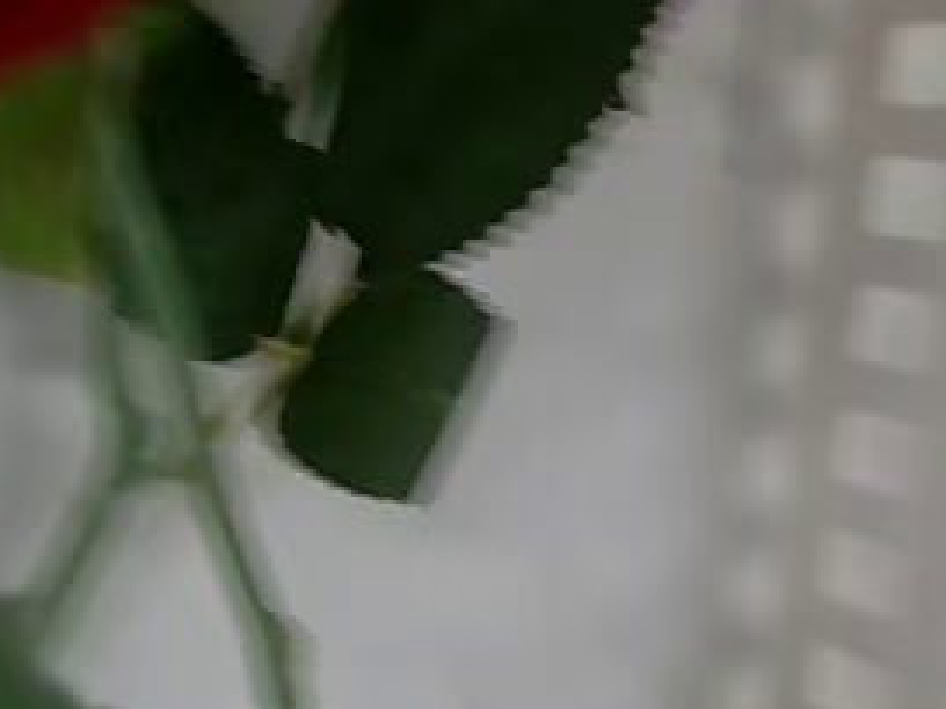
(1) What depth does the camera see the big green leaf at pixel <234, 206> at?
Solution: 16.9 centimetres.
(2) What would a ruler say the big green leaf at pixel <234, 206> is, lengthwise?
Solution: 4.0 centimetres.
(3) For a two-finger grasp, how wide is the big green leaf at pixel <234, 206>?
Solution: 1.9 centimetres.
